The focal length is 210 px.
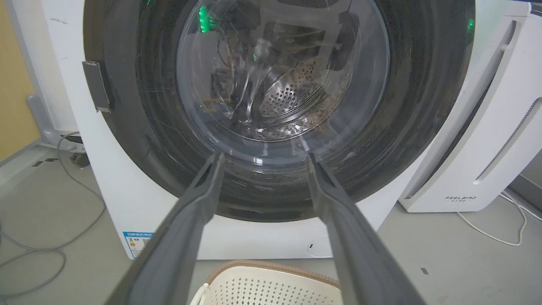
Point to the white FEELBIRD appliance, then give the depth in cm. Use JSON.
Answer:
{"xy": [487, 148], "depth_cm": 60.5}

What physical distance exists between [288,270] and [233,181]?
222mm

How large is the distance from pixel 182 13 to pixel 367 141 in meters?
0.331

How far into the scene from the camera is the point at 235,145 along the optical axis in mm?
381

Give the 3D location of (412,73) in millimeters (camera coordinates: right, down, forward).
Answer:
(203, -105, 284)

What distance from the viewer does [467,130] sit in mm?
585

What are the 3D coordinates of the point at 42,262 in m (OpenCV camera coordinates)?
(-0.578, 0.295, 0.487)

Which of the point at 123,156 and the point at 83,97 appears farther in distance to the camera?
the point at 123,156

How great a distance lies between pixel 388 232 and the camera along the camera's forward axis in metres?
0.713

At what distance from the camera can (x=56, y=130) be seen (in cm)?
85.3

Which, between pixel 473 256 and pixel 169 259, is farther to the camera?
pixel 473 256

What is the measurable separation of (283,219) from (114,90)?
1.117 ft

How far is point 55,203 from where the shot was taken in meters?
0.642

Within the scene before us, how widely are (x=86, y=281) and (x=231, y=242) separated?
0.366 meters

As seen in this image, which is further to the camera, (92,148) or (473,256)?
(473,256)

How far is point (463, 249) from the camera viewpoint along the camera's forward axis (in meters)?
0.676

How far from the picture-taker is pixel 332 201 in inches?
2.75

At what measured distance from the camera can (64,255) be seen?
0.512 metres
